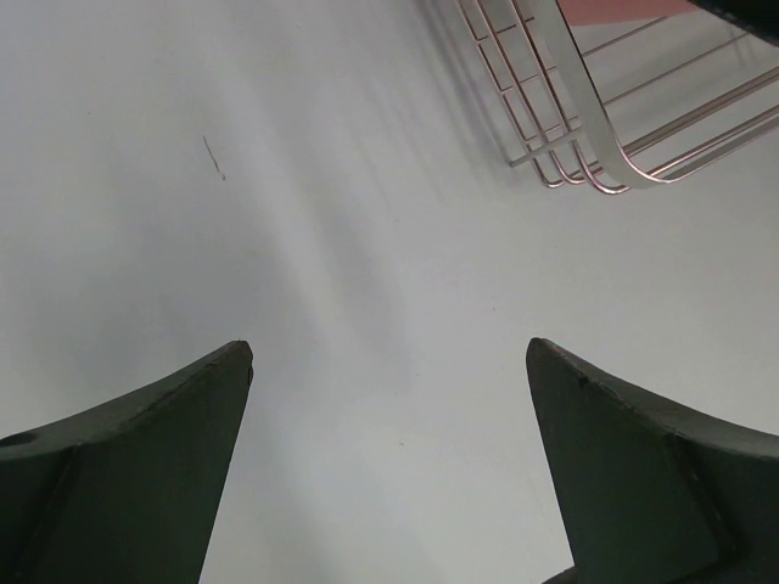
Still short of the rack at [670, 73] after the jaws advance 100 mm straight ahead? yes
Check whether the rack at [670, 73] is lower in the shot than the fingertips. No.
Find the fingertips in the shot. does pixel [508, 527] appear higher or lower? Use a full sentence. Pixel [508, 527] is lower in the shot.
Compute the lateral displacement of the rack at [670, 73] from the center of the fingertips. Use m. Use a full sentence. With respect to the gripper tips, the lateral displacement of the rack at [670, 73] is 0.180 m right.
